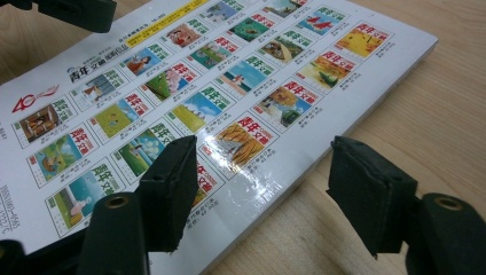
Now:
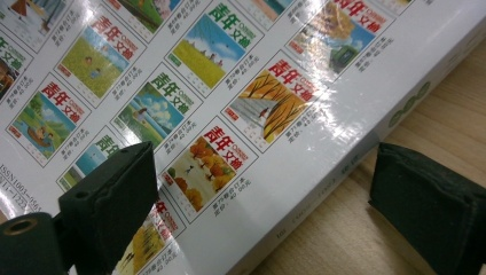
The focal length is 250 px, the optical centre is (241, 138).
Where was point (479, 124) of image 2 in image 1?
[376, 146]
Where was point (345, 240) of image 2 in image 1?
[278, 238]
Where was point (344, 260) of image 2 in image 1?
[276, 254]
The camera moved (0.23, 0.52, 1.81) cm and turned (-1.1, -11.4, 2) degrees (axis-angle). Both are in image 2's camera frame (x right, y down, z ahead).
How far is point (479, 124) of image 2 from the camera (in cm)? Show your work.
Same point in image 1: (376, 146)
Lens distortion: small
With the camera's turn undone = (376, 146) rotated by (1.1, 11.4, -2) degrees = (449, 136)
Disparity in x = 449 - 479 = -30 px
Pixels from centre = 449 - 241 = 208 px
Depth = (focal length · move right - pixels from centre · move ahead) / disparity = (250 · 0.23 - 208 · 1.81) / (-30) = (57.5 - 376.48) / (-30) = -318.98 / (-30) = 10.6 cm
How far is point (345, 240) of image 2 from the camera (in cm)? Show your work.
Same point in image 1: (278, 238)
Lens distortion: small
With the camera's turn undone = (278, 238) rotated by (1.1, 11.4, -2) degrees = (334, 235)
Disparity in x = 334 - 345 = -11 px
Pixels from centre = 334 - 241 = 93 px
Depth = (focal length · move right - pixels from centre · move ahead) / disparity = (250 · 0.23 - 93 · 1.81) / (-11) = (57.5 - 168.33) / (-11) = -110.83 / (-11) = 10.1 cm
